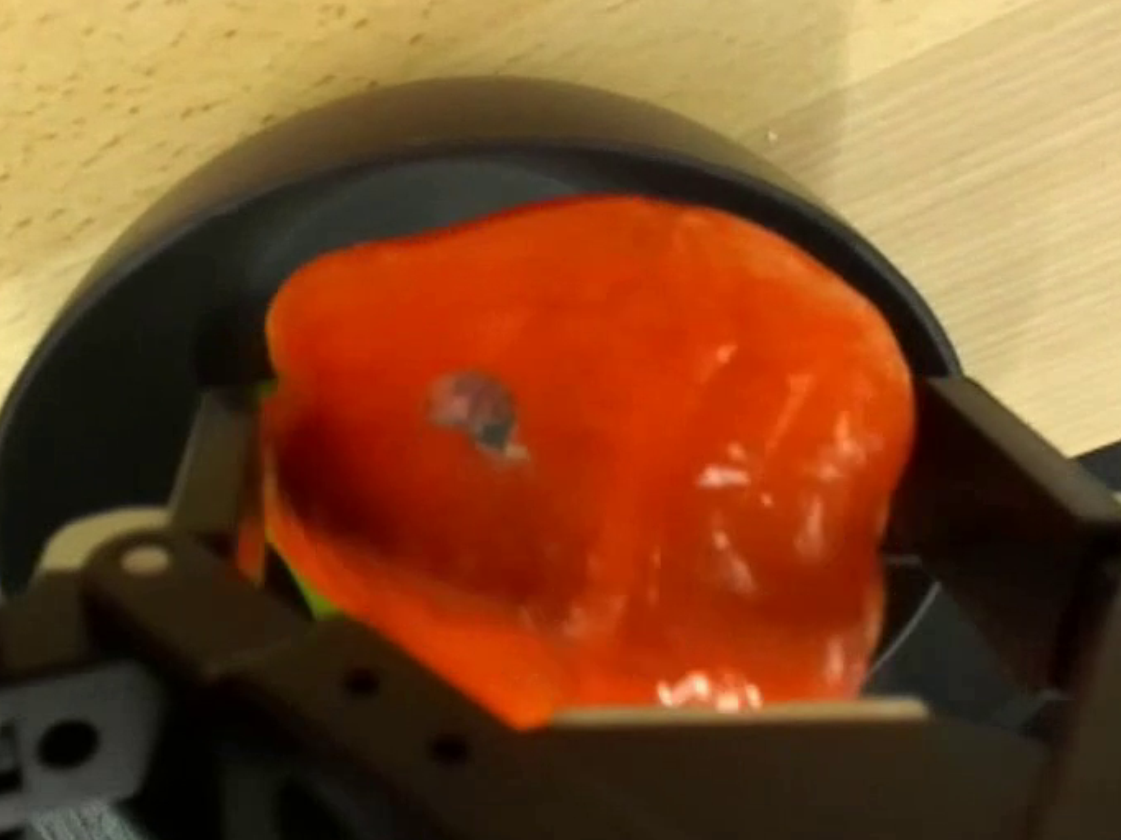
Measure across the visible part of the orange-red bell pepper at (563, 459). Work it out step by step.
Real size ≈ 7.5 cm
Edges: (258, 424), (892, 497)
Size in the image = √((892 - 258)² + (497 - 424)²) = 638 px
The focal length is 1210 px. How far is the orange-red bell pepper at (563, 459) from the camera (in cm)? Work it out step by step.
Depth = focal length · real size / size in the image = 1210 · 7.5 / 638 = 14.2 cm
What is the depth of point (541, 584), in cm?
13.2
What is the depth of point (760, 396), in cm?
13.3
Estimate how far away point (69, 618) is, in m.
0.113
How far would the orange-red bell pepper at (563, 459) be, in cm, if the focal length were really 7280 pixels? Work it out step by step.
Depth = focal length · real size / size in the image = 7280 · 7.5 / 638 = 85.6 cm
